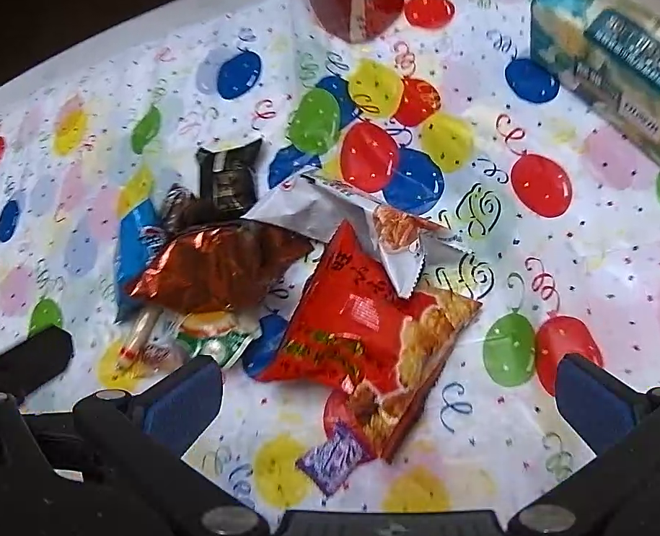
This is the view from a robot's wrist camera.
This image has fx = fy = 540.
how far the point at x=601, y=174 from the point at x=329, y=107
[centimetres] ~19.6 centimetres
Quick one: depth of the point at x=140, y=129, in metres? ~0.449 metres
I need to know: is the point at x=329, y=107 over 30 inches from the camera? No
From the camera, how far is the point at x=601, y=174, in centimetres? ~31.5 centimetres
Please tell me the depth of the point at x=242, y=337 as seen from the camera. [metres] ~0.325 metres
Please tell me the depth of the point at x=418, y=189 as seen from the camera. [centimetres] ~34.8 centimetres
